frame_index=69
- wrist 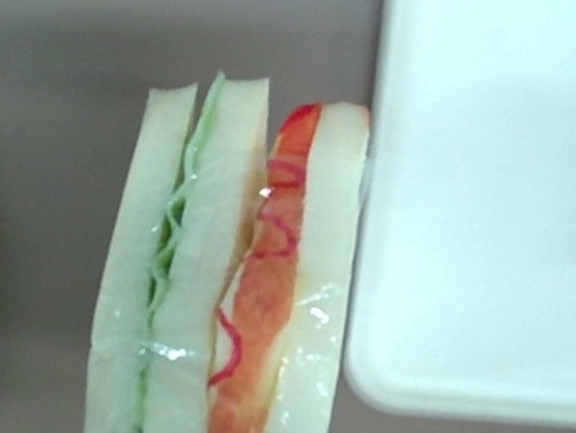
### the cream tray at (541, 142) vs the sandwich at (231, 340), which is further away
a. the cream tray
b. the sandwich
a

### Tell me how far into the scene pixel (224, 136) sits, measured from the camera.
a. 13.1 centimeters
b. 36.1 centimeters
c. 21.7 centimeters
a

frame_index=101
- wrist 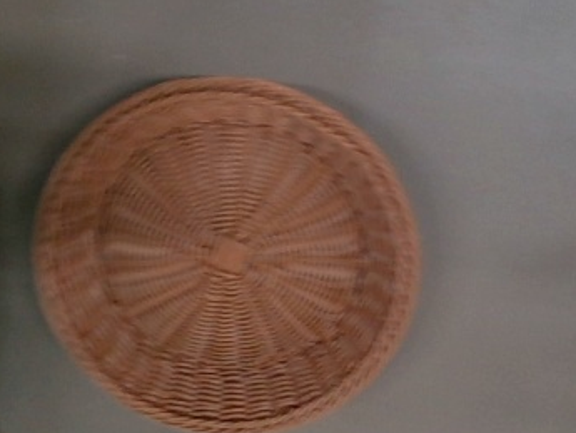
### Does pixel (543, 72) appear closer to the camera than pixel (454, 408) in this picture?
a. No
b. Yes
b

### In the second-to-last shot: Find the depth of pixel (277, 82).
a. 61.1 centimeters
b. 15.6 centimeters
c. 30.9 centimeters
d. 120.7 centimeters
c

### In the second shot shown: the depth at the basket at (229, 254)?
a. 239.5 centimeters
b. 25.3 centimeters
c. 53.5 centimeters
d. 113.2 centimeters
c

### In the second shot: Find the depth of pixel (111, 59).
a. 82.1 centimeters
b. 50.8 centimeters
b

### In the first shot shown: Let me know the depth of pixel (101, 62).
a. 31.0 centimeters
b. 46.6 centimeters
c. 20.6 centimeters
a

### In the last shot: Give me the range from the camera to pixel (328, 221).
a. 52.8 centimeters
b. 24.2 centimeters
a

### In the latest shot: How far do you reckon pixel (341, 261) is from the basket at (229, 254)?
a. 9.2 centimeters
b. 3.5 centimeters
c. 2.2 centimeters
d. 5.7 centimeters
a

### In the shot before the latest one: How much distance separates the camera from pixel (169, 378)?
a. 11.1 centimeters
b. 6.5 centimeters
a

